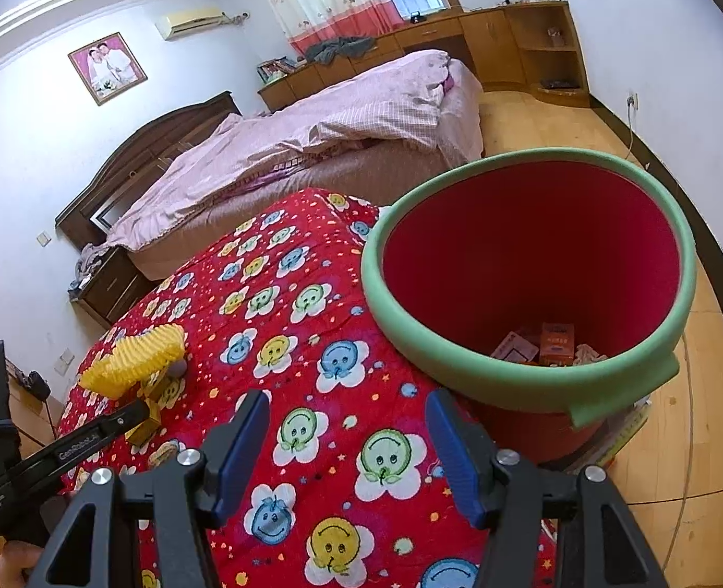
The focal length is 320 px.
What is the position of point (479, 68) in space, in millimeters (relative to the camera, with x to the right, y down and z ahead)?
(1053, -1986, 2163)

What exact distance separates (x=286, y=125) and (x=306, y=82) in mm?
1996

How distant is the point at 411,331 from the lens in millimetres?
163

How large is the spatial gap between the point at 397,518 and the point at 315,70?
356.3 centimetres

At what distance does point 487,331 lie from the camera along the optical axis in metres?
0.380

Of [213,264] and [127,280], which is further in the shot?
[127,280]

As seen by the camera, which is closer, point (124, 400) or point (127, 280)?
point (124, 400)

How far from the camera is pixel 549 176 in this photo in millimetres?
254

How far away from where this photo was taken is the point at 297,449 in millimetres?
164

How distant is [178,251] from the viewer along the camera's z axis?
1364 millimetres

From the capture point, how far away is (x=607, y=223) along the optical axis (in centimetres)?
22.6

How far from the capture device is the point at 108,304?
57.93 inches

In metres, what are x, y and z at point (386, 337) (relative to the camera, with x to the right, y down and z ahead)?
(0.016, 0.026, 0.196)

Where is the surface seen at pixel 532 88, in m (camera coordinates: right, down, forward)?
(1.367, -1.641, 1.884)

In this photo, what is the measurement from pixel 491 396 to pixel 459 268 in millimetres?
200

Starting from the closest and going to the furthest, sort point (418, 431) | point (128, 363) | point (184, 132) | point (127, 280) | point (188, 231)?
point (418, 431) < point (128, 363) < point (188, 231) < point (127, 280) < point (184, 132)

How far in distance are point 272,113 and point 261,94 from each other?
0.282 meters

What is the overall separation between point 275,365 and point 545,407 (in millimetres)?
176

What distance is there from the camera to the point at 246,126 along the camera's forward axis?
7.576 ft

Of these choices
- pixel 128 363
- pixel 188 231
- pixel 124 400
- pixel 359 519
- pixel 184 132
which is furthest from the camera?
pixel 184 132

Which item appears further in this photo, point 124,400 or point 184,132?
point 184,132

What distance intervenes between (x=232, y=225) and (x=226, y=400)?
3.354ft

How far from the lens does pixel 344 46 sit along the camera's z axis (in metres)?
2.433
